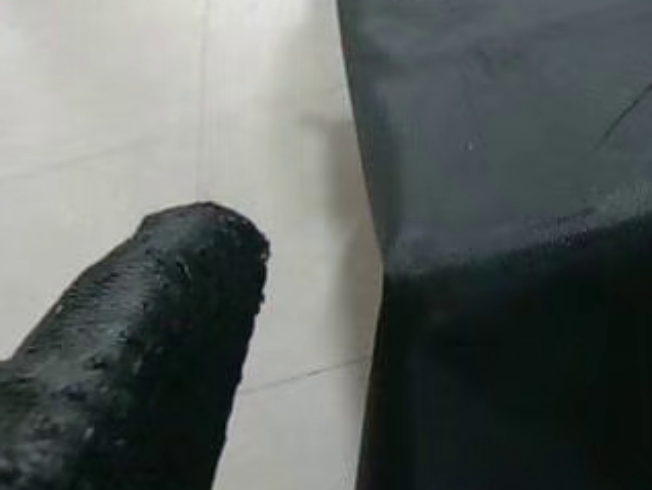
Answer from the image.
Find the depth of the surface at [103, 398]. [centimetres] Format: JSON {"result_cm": 6.9}
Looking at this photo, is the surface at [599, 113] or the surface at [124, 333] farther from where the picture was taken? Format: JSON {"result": "surface at [599, 113]"}
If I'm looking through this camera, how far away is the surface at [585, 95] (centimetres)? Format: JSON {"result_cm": 19.9}
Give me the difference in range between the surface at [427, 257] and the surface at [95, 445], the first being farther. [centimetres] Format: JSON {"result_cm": 11.6}
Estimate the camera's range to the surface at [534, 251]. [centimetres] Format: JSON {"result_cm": 17.7}
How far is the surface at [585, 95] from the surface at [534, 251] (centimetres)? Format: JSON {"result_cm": 4.8}
